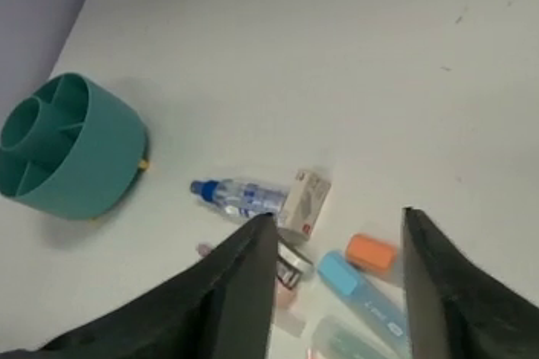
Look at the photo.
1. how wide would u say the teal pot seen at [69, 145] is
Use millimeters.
147 mm
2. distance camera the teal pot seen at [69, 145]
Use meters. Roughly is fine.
0.63 m
